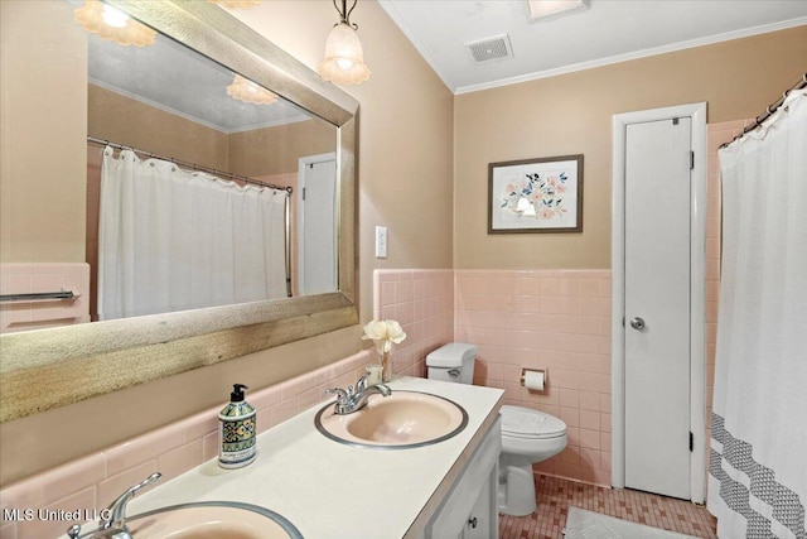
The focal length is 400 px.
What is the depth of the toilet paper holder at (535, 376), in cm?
240.4
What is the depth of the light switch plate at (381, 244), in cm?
169.7
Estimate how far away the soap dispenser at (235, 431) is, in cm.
88.9
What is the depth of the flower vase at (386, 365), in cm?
154.9
